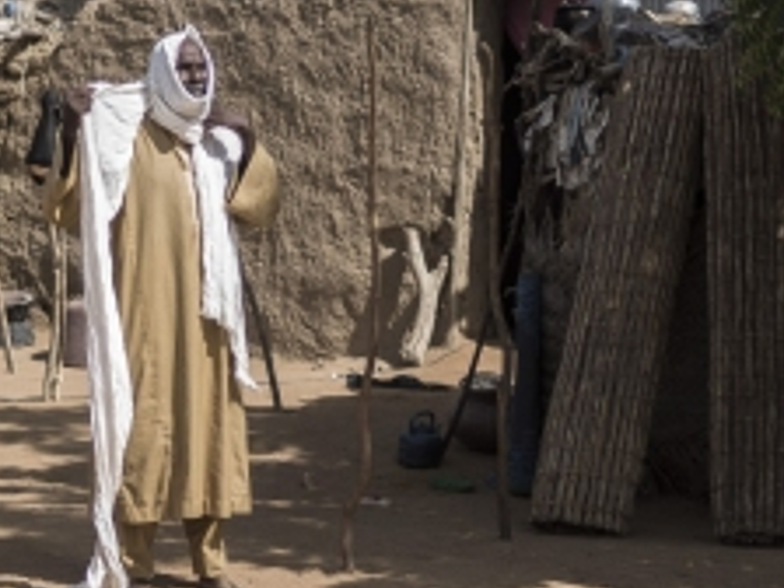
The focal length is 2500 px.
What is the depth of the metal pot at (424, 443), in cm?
1056.2
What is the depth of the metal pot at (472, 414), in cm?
1077.3
